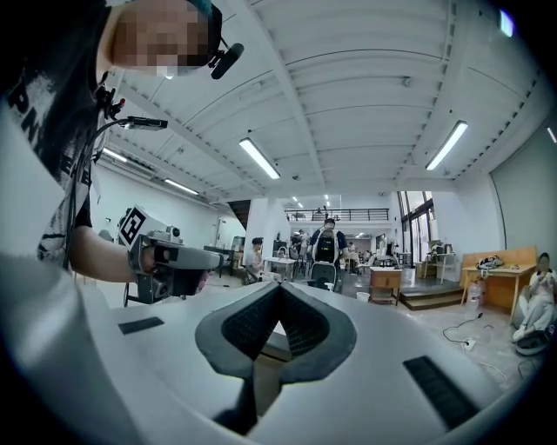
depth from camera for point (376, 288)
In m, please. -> Depth: 2.265 m.
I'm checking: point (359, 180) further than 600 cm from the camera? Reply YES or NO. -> NO.
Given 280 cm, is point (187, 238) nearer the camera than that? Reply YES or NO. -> NO.
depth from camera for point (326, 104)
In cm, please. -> Close to 134.8 cm.
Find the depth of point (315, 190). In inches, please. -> Maybe 138.5 in.
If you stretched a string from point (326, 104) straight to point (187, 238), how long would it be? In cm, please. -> I'd say 590.9 cm.
